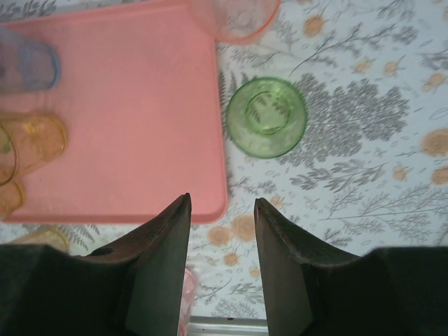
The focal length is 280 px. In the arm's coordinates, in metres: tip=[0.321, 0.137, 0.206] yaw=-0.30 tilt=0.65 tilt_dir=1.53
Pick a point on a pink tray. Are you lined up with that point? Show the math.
Pink tray: at (134, 97)
Where the gripper would land if lowered vertically: (247, 157)
Offset right in the picture ≈ -0.150 m
Offset up in the picture ≈ 0.054 m
Picture right, in the arm's axes = (cos(yaw), sin(yaw)) = (cos(-0.30), sin(-0.30)) = (0.955, -0.296)
Picture up, in the arm's axes = (-sin(yaw), cos(yaw)) = (0.296, 0.955)
Move = offset right × picture right + offset up × picture up = -0.150 × (0.955, -0.296) + 0.054 × (0.296, 0.955) = (-0.127, 0.096) m
Target = tip + move = (0.321, 0.137) + (-0.127, 0.096) = (0.194, 0.233) m
Distance to move = √((-0.127)² + 0.096²) = 0.159 m
Lined up (within 0.02 m)? 0.159 ≥ 0.02, so no
